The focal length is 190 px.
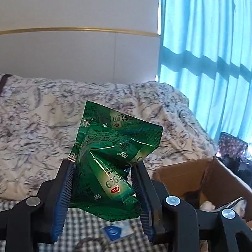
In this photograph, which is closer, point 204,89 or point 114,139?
point 114,139

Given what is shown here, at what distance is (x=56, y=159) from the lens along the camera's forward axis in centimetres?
63.7

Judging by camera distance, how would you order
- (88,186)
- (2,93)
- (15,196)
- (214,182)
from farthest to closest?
(2,93)
(214,182)
(15,196)
(88,186)

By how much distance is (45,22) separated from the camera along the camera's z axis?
41.70 inches

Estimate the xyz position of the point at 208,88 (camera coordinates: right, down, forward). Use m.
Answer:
(0.769, -0.337, 1.646)

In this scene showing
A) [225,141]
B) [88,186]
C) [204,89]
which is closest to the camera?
[88,186]

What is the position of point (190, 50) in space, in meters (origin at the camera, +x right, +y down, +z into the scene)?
(0.561, -0.625, 1.491)

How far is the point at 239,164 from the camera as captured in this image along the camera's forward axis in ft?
5.592

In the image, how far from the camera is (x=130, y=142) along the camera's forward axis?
0.110 metres

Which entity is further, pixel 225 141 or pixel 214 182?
pixel 225 141

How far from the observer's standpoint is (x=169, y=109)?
34.34 inches

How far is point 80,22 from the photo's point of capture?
1.124m

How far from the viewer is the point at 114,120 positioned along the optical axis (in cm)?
12.6

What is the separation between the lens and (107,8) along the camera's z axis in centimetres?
113.0

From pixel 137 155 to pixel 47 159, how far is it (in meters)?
0.601

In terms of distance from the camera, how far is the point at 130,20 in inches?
47.42

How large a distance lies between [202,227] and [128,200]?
0.042 metres

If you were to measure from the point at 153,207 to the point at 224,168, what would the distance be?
54.7 centimetres

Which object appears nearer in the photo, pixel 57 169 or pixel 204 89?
pixel 57 169

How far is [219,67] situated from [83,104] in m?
1.399

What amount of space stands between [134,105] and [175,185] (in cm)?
41.4

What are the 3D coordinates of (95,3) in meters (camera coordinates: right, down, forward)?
(-0.185, -0.820, 1.096)

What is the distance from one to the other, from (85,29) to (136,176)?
1268 mm
